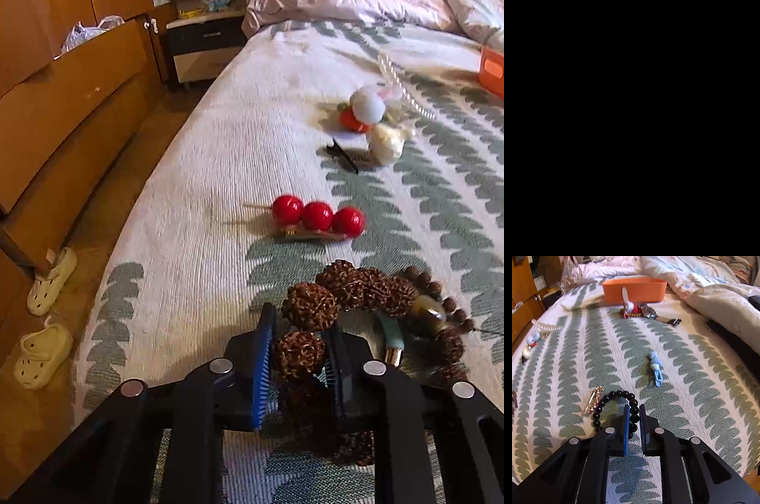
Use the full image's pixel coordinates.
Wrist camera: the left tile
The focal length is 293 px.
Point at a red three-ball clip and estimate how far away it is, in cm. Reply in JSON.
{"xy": [318, 216], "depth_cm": 16.3}
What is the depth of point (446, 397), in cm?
6.2
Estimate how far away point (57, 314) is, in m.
0.60
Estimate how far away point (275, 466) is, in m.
0.09
